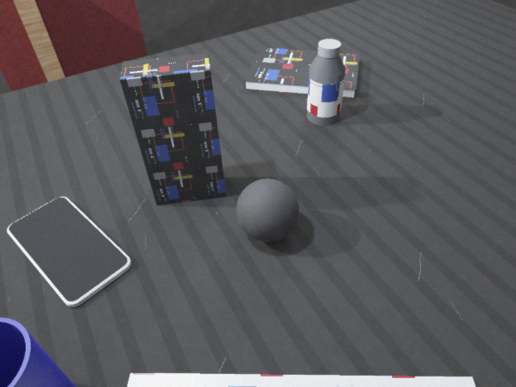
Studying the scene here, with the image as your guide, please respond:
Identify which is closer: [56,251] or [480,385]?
[480,385]

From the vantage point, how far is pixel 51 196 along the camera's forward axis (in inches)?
21.19

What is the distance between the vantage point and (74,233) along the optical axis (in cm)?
48.0

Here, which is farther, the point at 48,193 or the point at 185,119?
the point at 48,193

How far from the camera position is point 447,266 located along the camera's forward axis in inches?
17.31

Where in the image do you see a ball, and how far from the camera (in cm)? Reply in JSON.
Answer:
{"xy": [268, 210], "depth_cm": 42.5}

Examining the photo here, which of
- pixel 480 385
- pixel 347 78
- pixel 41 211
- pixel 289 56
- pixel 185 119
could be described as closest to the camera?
pixel 480 385

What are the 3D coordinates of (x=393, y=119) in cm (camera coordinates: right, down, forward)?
(20.5, -11.2, 63.2)

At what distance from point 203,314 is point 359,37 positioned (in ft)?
2.17

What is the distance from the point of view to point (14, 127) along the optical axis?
0.65 metres

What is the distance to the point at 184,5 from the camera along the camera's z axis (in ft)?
9.34

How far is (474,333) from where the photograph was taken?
15.20 inches

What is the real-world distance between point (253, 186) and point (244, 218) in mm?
35

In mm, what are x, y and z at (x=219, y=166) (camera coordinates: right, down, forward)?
(-45, -32, 490)

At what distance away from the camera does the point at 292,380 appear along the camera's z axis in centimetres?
36.1

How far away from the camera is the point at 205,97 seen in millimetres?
424

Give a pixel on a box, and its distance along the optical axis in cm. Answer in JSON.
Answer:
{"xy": [176, 126], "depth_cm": 44.3}

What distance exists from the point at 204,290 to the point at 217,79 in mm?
432

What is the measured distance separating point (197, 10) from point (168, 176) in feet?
8.53
